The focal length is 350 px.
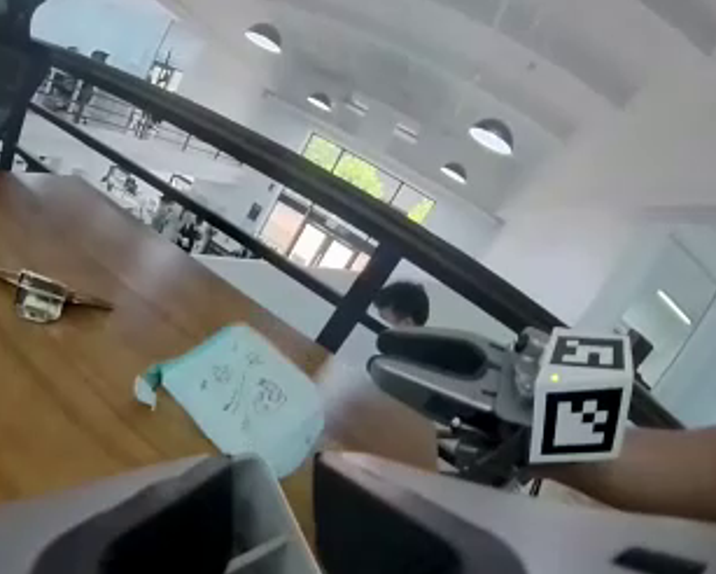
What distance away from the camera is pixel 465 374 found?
0.318 m

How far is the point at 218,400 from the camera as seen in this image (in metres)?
0.340

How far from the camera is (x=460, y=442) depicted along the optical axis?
0.282 m

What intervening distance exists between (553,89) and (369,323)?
15.201 ft

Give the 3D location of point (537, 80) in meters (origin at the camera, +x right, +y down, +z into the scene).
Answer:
(2.296, -2.455, 3.901)

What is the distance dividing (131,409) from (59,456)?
91 millimetres

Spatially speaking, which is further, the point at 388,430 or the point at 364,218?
the point at 364,218

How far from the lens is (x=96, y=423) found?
0.249m

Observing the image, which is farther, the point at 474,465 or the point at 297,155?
the point at 297,155

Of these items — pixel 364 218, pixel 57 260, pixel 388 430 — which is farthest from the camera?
pixel 364 218

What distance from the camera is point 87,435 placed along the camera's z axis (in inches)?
9.20

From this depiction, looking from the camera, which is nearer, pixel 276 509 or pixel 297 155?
pixel 276 509

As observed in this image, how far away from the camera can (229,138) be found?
2.401 ft

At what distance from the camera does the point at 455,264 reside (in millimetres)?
728

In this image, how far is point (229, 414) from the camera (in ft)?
1.094

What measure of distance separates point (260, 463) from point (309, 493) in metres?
0.141

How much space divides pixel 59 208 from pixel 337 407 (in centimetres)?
63.1

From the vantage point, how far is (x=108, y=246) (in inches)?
20.19

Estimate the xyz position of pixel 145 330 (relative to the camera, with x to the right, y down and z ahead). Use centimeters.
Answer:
(-27.5, 5.9, 40.2)

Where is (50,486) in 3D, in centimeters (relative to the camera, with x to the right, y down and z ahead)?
(-22.0, 15.6, 17.6)

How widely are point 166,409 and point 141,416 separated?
0.106 ft

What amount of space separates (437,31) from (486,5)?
821 millimetres

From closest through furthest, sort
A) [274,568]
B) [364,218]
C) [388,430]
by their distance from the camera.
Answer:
[274,568] → [388,430] → [364,218]
